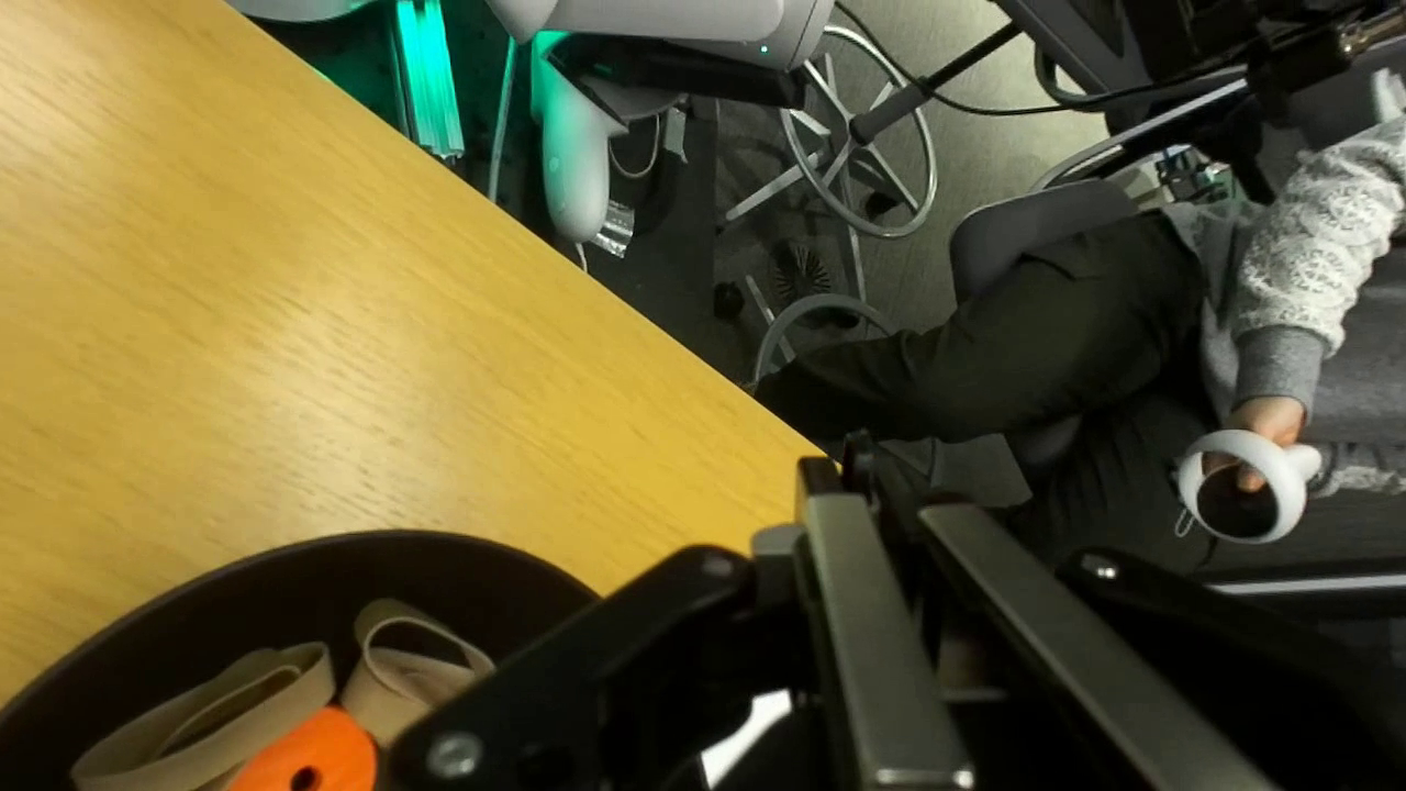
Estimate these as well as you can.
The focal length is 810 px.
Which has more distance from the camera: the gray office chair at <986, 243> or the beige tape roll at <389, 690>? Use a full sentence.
Of the beige tape roll at <389, 690> and the gray office chair at <986, 243>, the one sitting further away is the gray office chair.

